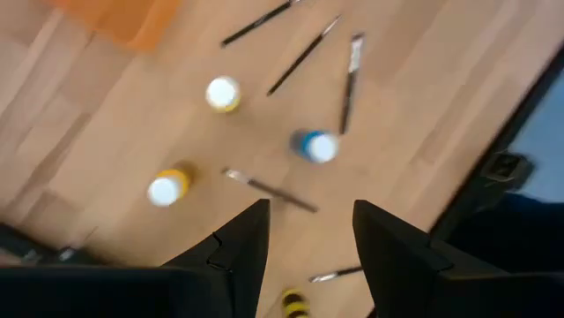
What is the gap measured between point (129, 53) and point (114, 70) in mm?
27

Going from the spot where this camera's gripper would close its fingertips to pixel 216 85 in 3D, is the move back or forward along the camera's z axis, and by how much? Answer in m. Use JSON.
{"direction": "forward", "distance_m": 0.154}

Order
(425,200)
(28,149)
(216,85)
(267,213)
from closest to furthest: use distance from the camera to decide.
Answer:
(267,213), (216,85), (28,149), (425,200)

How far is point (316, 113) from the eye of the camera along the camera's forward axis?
382 millimetres

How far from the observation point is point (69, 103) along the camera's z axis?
13.17 inches

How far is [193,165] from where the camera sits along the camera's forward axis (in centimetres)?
36.6

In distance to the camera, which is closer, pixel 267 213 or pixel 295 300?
pixel 267 213

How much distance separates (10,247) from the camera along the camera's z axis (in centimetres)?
32.6

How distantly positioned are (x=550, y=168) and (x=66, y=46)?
2.281 ft

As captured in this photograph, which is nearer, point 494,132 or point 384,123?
point 384,123

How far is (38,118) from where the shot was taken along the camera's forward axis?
33.1 cm

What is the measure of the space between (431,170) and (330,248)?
0.620 ft

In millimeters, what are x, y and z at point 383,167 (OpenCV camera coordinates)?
(141, 8, 407)

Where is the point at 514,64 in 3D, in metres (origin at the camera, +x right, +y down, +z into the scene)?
(0.341, -0.144, 0.419)

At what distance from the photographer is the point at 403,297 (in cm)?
7.0

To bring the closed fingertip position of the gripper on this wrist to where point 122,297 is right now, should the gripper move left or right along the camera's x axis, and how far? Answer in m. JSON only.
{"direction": "left", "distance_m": 0.031}

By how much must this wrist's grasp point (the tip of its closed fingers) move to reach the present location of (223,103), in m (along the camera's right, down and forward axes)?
(-0.067, -0.073, 0.157)

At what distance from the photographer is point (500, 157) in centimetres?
40.8

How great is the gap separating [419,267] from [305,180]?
0.329m

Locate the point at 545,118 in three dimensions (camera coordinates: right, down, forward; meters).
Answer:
(0.402, -0.066, 0.434)

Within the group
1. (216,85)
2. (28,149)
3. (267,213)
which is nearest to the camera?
(267,213)

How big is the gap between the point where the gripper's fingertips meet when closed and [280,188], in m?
0.279

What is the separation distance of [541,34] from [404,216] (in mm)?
339

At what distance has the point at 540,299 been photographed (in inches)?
1.43

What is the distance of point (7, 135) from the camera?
0.329 m

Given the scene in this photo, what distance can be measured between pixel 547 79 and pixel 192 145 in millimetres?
532

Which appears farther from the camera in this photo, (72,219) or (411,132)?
(411,132)
